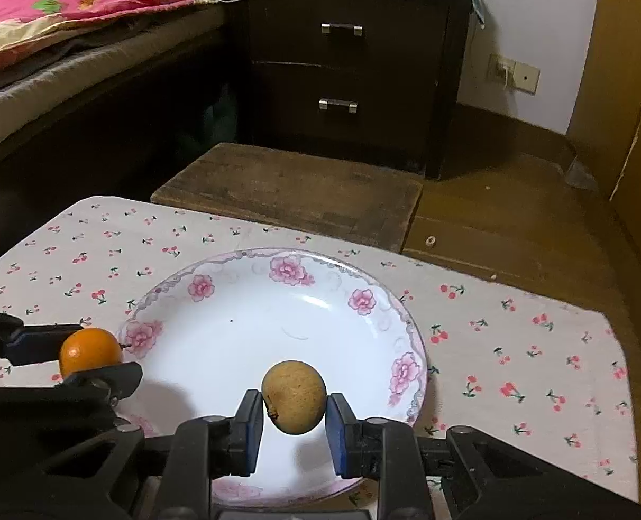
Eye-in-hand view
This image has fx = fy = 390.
Question: What depth would a depth sensor at the camera report for point 582,48?
Answer: 917 mm

Question: point 18,168 further from lens than point 248,278
(yes/no)
Answer: Yes

Question: How far away does point 118,353 sit from the point where this was shot?
Answer: 173 mm

